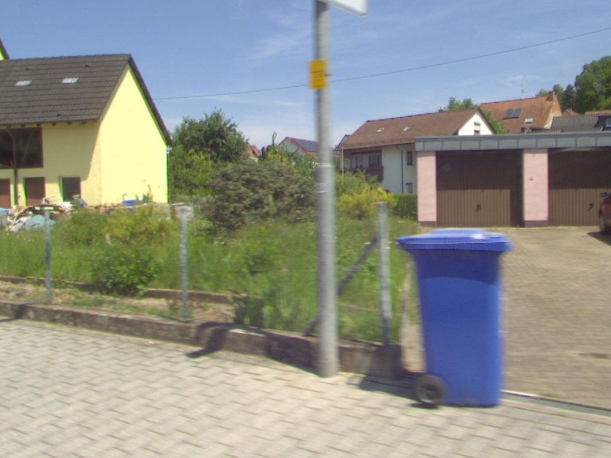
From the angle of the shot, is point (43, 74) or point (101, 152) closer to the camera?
point (101, 152)

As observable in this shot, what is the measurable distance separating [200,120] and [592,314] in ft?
216

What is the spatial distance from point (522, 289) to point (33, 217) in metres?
18.2

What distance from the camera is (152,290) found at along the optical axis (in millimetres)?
8132

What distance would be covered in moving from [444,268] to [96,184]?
22.2m

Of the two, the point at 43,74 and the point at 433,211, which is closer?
the point at 433,211

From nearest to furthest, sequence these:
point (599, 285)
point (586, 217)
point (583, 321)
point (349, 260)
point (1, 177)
1. point (583, 321)
2. point (349, 260)
3. point (599, 285)
4. point (586, 217)
5. point (1, 177)

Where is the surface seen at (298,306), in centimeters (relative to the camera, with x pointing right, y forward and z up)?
(-6, 561, -69)

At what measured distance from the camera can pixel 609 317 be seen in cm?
604

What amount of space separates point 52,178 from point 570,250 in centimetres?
1994

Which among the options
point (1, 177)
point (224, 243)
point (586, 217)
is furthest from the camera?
point (1, 177)

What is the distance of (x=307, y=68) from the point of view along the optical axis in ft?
14.2

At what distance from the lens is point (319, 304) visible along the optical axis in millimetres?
5257

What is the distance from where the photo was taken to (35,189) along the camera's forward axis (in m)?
24.7

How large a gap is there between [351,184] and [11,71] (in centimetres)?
1550

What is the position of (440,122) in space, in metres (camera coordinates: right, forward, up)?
(13.03, 57.00, 9.89)

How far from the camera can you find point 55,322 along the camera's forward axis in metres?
6.62

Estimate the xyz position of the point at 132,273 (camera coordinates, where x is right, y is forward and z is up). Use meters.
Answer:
(-2.32, 8.25, -0.56)

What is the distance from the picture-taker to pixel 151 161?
91.3 feet

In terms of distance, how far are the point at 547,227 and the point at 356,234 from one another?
316 inches

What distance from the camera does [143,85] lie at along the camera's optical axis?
88.5 feet

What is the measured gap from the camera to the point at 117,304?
7017 millimetres

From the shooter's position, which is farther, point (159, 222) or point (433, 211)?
point (433, 211)
